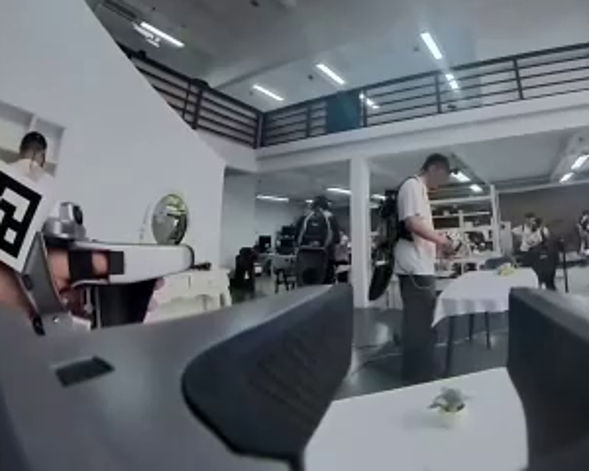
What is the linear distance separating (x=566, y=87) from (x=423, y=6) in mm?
3033

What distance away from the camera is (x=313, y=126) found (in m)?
5.410

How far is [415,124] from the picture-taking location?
147.62 inches

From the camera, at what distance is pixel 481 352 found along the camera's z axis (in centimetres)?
237.8

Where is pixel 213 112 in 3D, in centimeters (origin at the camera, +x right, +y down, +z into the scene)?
(-162.2, -215.7, 550.2)

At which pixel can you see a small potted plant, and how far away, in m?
[450, 399], 0.543 m

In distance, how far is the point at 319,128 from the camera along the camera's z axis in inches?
209.79

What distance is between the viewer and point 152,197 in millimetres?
3194

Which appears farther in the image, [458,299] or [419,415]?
[458,299]

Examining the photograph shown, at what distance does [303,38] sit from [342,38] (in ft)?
3.557

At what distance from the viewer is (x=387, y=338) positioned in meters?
3.474

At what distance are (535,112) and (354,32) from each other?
399.4 cm

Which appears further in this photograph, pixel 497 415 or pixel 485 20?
pixel 485 20

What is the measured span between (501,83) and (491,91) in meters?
0.193

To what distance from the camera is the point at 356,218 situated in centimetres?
445.8

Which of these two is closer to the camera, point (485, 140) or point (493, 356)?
point (493, 356)

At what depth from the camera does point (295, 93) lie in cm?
878.2

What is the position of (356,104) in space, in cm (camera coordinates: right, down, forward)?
(94.9, -220.3, 469.4)
